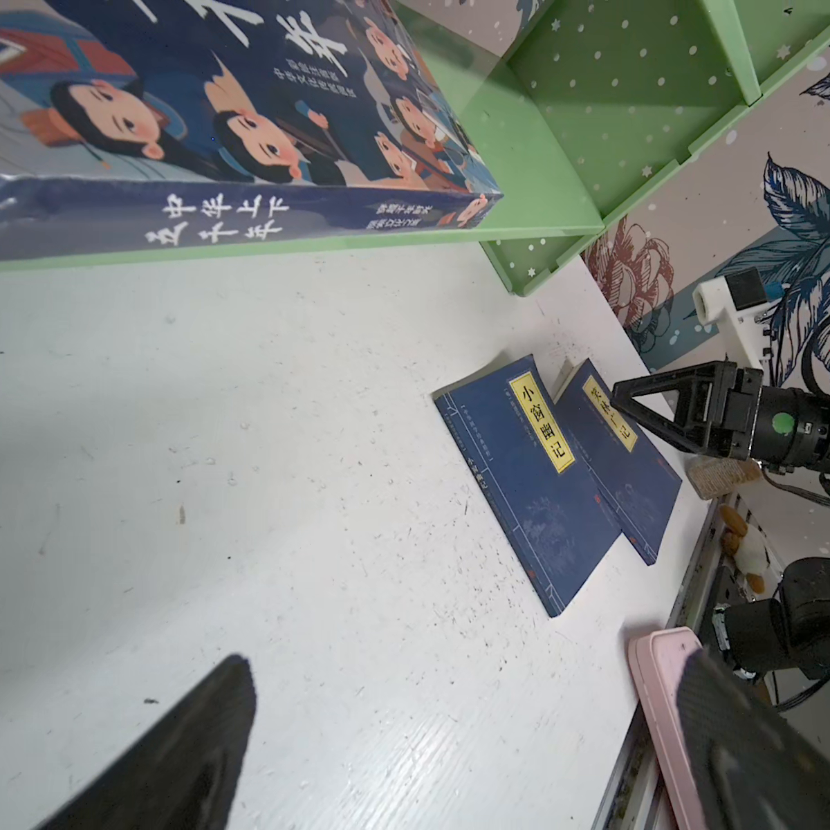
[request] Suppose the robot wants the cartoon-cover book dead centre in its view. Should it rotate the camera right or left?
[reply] left
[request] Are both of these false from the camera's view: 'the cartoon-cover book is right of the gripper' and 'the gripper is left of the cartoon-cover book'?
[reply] yes
